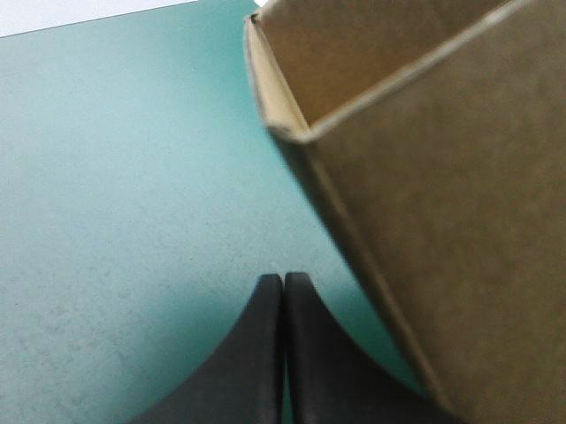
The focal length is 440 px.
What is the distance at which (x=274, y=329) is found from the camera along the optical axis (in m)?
0.088

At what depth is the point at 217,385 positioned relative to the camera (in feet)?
0.225

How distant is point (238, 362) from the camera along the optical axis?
76 millimetres

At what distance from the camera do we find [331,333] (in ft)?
0.278

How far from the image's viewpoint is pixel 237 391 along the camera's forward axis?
6.6cm

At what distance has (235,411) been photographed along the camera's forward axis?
6.1cm

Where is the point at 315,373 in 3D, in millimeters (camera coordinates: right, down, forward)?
(6, 30, 71)

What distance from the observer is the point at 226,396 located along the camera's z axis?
0.065m

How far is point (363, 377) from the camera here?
0.070 m

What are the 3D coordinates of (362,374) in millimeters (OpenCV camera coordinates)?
(13, 30, 71)

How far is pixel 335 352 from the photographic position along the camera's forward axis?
0.078 m

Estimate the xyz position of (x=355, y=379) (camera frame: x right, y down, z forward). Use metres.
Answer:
(0.012, 0.030, 0.069)
